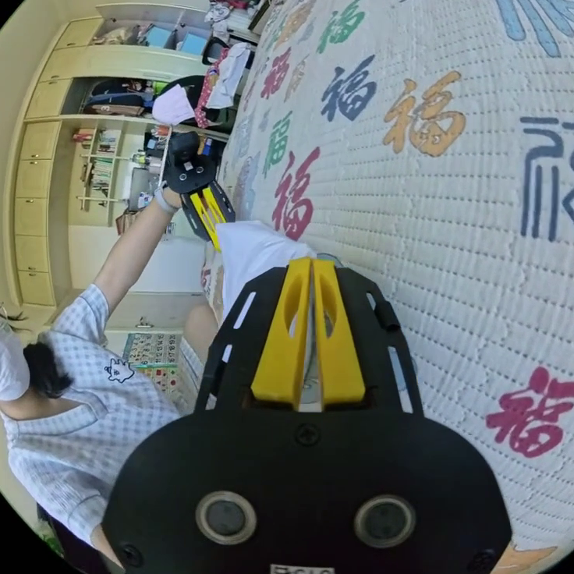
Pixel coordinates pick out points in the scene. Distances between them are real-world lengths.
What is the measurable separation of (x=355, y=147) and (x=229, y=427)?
200mm

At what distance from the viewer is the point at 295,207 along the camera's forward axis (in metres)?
0.246

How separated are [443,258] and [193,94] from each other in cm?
199.3

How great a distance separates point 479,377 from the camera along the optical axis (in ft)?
0.263

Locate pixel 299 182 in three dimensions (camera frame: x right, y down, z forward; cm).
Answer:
(1.3, -12.2, 23.7)

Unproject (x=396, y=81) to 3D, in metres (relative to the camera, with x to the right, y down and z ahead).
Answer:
(0.080, -0.157, 0.107)

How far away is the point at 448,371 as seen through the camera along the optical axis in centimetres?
9.7

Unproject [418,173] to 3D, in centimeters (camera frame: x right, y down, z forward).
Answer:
(8.1, -7.0, 10.8)

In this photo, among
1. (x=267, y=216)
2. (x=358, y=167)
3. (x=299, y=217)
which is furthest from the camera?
(x=267, y=216)

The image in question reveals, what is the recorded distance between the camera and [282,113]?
296 millimetres

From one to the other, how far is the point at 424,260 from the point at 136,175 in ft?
9.953

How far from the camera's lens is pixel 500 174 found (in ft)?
0.213

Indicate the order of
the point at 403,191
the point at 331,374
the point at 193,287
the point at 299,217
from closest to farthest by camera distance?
the point at 331,374, the point at 403,191, the point at 299,217, the point at 193,287

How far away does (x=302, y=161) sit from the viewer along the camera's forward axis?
23.2 centimetres

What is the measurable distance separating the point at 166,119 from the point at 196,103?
262 mm

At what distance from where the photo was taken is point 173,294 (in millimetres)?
3029

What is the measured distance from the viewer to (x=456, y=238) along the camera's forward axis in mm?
92

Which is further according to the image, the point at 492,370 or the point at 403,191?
the point at 403,191

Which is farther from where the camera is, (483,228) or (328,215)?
(328,215)

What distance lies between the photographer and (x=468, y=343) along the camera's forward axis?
0.088m

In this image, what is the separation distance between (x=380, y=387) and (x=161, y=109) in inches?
80.65

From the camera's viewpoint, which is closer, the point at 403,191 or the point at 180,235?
the point at 403,191

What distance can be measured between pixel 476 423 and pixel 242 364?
0.124 meters
